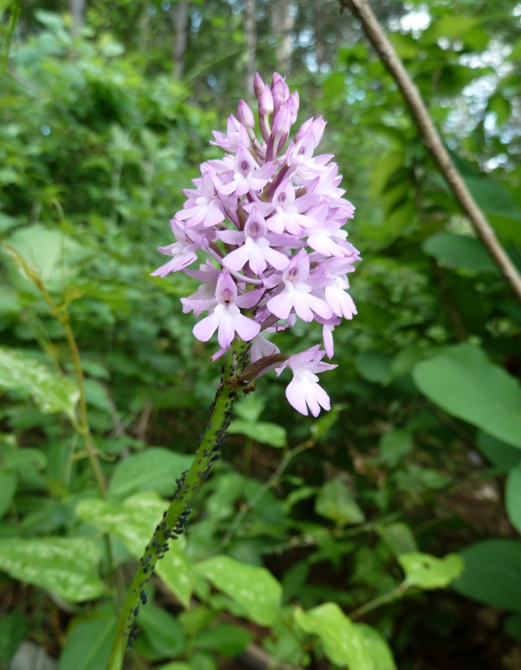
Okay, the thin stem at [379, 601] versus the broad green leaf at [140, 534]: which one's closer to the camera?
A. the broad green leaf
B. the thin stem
A. the broad green leaf
